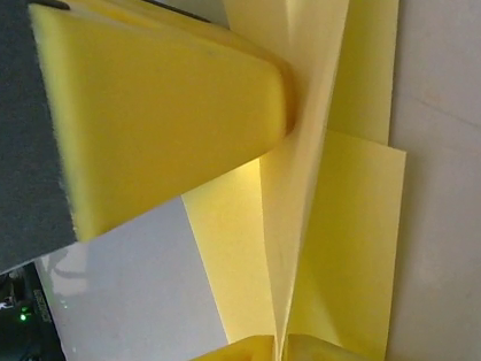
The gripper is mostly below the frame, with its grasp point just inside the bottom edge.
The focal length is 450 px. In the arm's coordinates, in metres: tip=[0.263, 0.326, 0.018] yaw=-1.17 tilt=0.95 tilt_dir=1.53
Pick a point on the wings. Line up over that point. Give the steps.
Wings: at (357, 253)
Where the gripper would land: (319, 344)
Gap right in the image ≈ 0.012 m
Gap up in the image ≈ 0.023 m
Image right, in the arm's axes = (cos(yaw), sin(yaw)) = (cos(-1.17), sin(-1.17)) = (0.390, -0.921)
Image up, in the arm's axes = (-sin(yaw), cos(yaw)) = (0.921, 0.390)
Move = gap right × image right + gap up × image up = 0.012 × (0.390, -0.921) + 0.023 × (0.921, 0.390) = (0.026, -0.002) m
Goal = tip + move = (0.263, 0.326) + (0.026, -0.002) = (0.289, 0.324) m
Length of the move = √(0.026² + (-0.002)²) = 0.026 m
Lined up already (within 0.02 m)? 0.026 ≥ 0.02, so no
